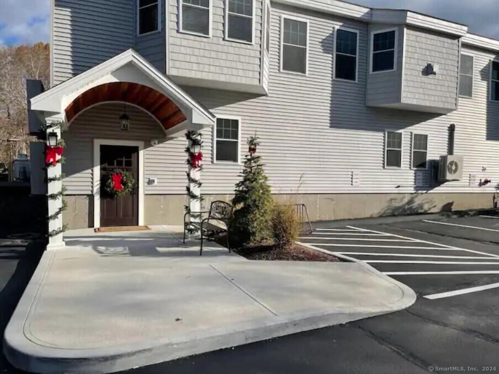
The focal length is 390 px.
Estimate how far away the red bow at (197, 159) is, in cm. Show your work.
Edges: (199, 151), (199, 167)
Actual size ≈ 35.3 cm
Size in the image = 167 - 151 = 16 px
Distance = focal length · actual size / size in the image = 390 · 35.3 / 16 = 860.4 cm
